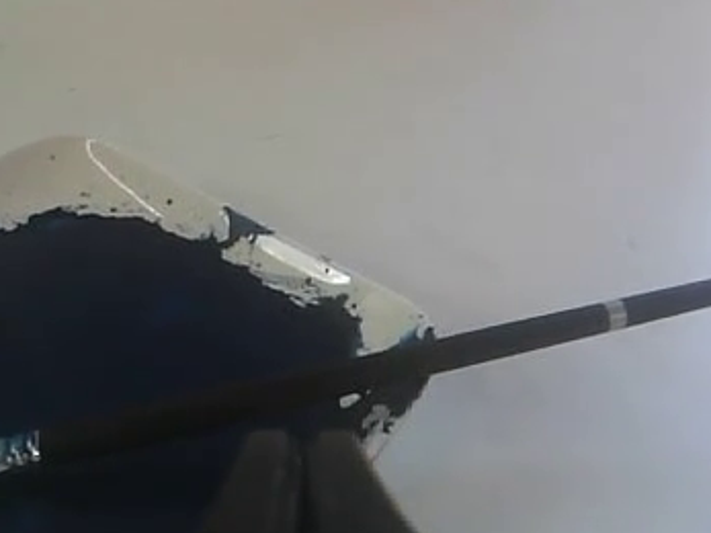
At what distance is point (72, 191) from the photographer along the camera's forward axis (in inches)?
17.08

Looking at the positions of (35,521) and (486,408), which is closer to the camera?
(35,521)

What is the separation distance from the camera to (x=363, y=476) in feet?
0.358

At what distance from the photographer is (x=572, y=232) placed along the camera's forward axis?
439 millimetres

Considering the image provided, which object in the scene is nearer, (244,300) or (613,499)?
(613,499)

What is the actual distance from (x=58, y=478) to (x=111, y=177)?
15.9 centimetres

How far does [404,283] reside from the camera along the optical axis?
0.407 metres

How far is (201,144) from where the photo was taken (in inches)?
19.52

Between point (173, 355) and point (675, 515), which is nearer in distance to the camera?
point (675, 515)

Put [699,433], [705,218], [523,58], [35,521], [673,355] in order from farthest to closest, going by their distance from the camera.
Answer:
[523,58] > [705,218] > [673,355] > [699,433] > [35,521]

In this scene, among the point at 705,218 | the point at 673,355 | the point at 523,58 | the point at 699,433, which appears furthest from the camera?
the point at 523,58

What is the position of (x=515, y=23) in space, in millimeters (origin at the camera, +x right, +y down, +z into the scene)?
(96, -146, 614)

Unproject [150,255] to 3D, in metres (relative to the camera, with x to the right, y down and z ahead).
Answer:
(-0.084, -0.005, 0.408)

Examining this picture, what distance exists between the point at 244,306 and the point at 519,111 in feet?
0.700

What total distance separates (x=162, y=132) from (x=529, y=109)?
7.42 inches

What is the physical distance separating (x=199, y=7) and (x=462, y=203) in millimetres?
271

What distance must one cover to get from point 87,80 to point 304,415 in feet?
0.966

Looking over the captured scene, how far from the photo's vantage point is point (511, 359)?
0.372 m

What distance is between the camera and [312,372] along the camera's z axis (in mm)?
346

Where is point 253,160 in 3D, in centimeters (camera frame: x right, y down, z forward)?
(-4.9, -5.1, 48.4)

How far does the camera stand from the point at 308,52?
0.581 meters

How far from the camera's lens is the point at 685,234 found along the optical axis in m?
0.438

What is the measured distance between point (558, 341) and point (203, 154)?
0.223m
